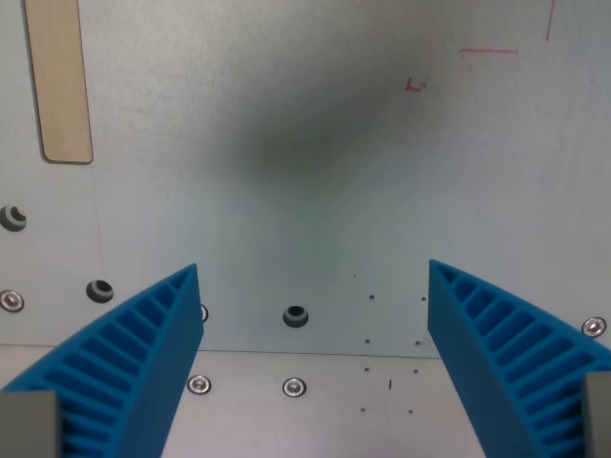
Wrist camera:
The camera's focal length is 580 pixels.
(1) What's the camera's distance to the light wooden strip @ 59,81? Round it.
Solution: about 34 cm
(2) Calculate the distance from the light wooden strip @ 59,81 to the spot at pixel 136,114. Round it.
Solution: about 5 cm
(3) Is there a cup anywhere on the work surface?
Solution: No, there's no cup in view.
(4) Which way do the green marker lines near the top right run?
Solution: The marker lines near the top right are red or pink, not green; one is roughly horizontal and the other close to vertical.
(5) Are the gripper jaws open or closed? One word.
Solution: Open
